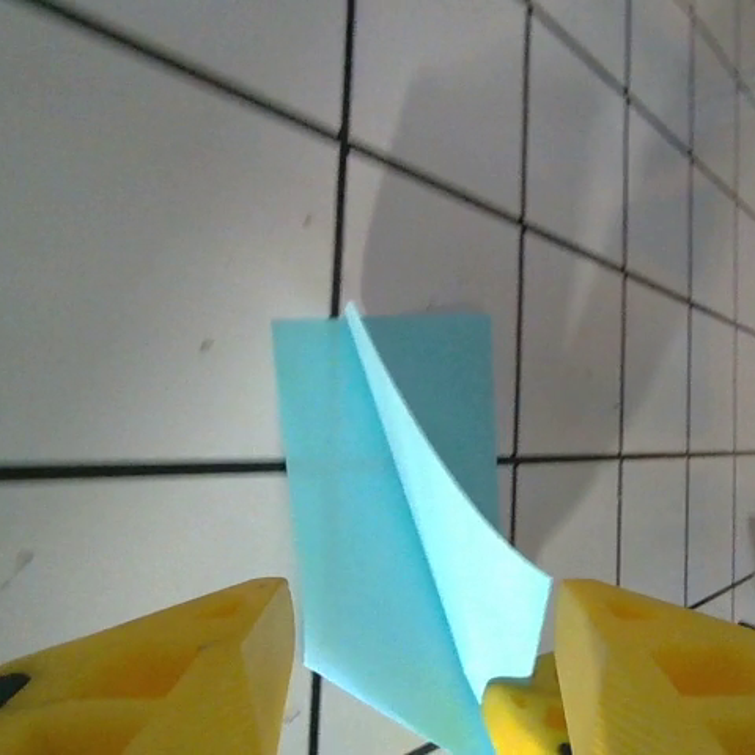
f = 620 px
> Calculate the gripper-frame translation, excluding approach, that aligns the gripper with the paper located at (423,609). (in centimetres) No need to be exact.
Right 0 cm and down 9 cm
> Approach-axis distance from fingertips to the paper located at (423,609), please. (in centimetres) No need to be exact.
Approx. 9 cm
